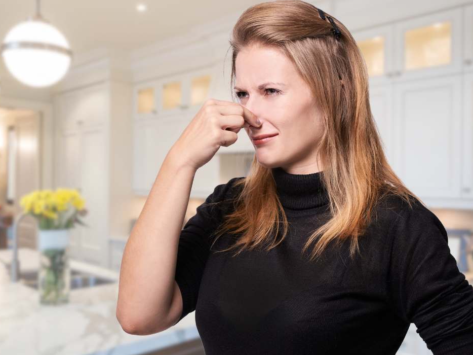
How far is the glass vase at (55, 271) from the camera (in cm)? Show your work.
Edge pixels: (53, 229), (53, 304)
Actual span ≈ 32.8 cm
Apparent span = 304 - 229 = 75 px
Focal length ≈ 470 px
Distance = focal length · actual span / apparent span = 470 · 32.8 / 75 = 205.5 cm
